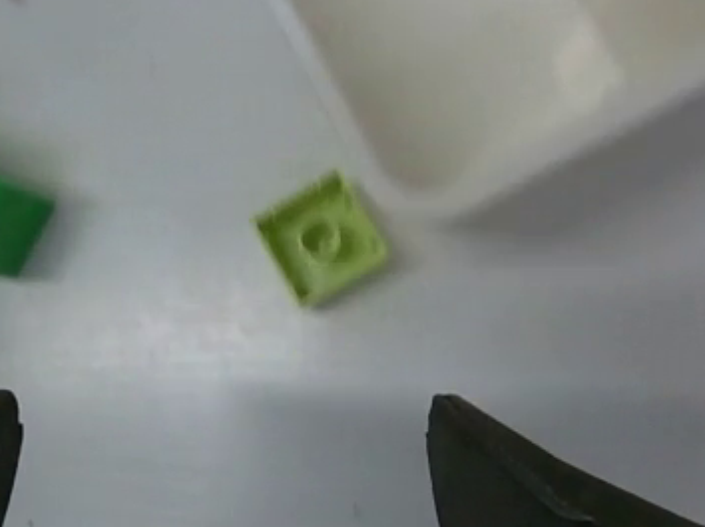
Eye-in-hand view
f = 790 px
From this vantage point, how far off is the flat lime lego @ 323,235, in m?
About 0.241 m
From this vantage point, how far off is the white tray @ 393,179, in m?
About 0.252 m
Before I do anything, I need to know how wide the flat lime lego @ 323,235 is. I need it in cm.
About 3.2 cm
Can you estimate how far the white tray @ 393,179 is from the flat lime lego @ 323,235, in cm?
About 3.2 cm
